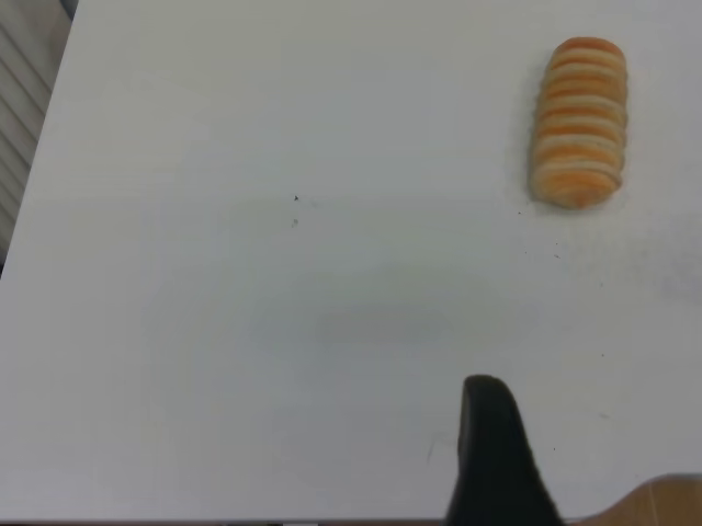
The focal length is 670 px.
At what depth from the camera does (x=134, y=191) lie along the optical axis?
51.8cm

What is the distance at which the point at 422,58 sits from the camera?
0.564 m

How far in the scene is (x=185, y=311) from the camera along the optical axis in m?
0.471

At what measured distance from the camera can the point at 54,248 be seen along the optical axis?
1.637ft

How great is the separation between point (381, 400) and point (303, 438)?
0.181ft

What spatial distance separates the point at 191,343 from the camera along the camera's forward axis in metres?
0.460

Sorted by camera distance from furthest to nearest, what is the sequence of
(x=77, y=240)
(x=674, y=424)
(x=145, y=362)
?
(x=77, y=240), (x=145, y=362), (x=674, y=424)

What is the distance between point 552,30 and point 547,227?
0.193 metres

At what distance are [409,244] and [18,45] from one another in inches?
25.38

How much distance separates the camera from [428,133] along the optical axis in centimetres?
53.0

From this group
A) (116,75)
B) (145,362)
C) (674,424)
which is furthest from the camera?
(116,75)

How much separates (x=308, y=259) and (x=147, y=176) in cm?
14.8

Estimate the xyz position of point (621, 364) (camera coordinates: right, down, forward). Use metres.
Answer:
(0.170, 0.061, 0.439)

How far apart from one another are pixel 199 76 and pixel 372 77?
0.145 metres

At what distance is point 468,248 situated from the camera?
0.483 m

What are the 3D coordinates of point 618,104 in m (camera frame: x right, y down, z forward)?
(0.187, -0.120, 0.488)

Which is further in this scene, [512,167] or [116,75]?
[116,75]

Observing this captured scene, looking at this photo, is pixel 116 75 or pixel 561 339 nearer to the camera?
pixel 561 339

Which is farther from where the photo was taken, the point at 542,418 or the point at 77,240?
the point at 77,240

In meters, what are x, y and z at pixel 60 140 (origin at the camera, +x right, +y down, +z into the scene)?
(-0.238, -0.105, 0.542)

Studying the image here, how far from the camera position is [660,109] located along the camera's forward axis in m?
0.529

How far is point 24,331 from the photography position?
47.0cm

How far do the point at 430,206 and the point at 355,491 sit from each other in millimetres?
211
